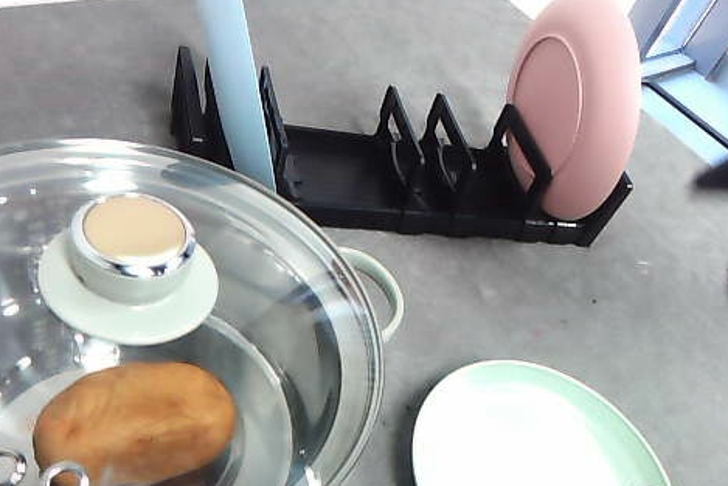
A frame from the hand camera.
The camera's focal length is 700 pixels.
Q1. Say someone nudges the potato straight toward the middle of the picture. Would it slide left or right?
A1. right

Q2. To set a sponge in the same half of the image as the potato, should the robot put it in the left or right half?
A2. left

